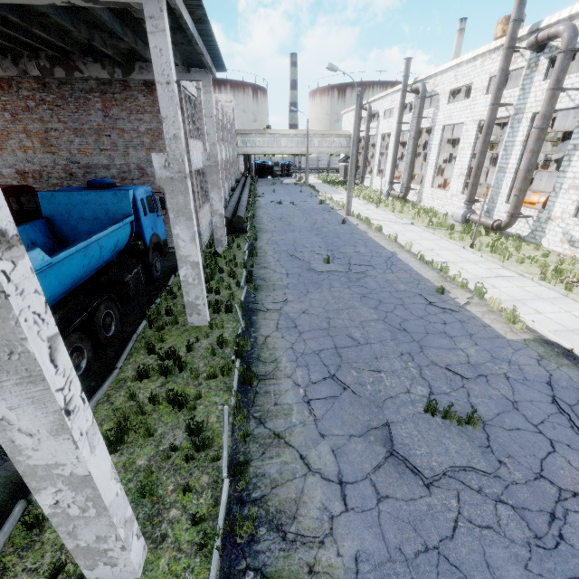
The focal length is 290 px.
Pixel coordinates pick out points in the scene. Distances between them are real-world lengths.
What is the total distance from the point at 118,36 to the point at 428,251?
15.7 metres

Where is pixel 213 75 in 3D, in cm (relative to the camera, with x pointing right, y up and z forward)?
(-315, 881, 1192)

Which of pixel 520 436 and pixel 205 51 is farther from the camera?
pixel 205 51

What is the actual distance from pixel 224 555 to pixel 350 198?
76.8 feet

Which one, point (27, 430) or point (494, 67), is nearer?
point (27, 430)

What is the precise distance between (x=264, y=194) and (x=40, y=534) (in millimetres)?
36034

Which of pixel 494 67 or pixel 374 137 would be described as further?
pixel 374 137

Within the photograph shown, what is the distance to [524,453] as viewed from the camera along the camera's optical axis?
5.22m

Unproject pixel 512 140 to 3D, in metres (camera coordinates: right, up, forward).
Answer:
(14.02, 9.36, 18.20)

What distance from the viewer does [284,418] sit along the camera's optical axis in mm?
5914

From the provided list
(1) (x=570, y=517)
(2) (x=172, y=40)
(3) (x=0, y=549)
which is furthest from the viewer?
(2) (x=172, y=40)

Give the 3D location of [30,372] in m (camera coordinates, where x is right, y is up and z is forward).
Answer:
(-2.01, -0.64, 2.24)

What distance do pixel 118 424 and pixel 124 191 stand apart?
745 centimetres

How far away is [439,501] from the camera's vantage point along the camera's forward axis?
4512 millimetres

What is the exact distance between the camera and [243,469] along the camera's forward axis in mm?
4973

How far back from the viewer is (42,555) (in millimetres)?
3910

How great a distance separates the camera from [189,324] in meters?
9.01

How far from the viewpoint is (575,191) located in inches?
579

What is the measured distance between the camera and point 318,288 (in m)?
11.5

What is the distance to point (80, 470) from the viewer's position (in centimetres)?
276

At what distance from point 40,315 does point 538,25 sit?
25.5m

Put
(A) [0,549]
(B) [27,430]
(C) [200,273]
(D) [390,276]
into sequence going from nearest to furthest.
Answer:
(B) [27,430] → (A) [0,549] → (C) [200,273] → (D) [390,276]

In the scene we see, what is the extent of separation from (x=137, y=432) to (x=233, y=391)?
76.3 inches
